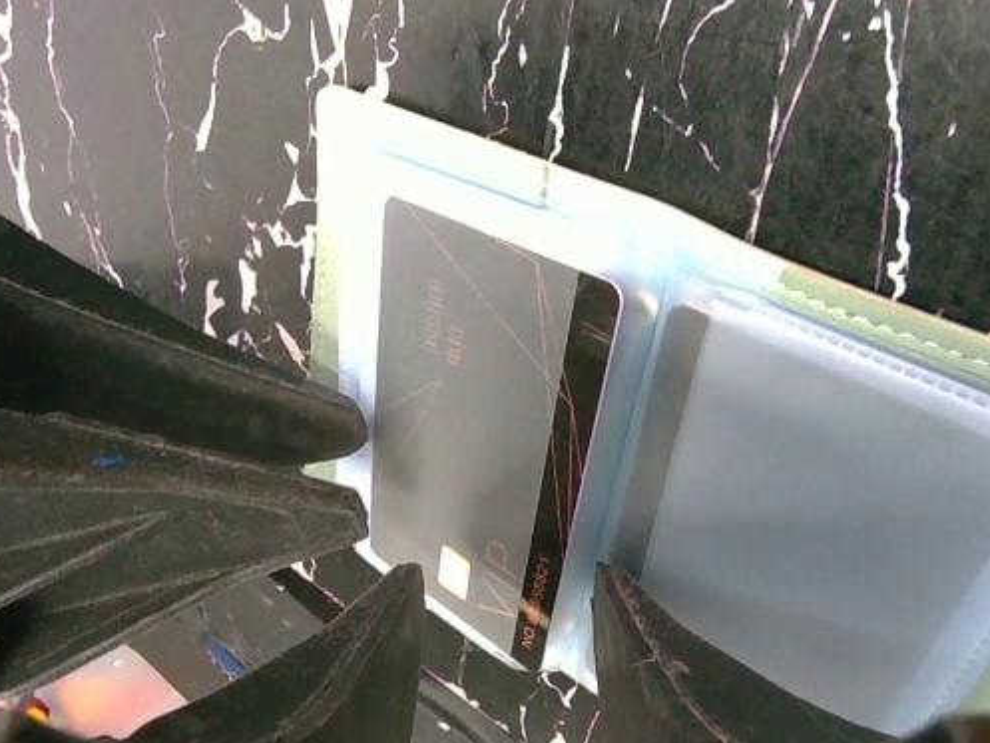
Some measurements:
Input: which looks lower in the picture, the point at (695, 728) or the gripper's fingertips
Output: the point at (695, 728)
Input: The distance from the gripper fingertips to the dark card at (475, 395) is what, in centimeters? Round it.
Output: 4 cm
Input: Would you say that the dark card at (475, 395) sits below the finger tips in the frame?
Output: no
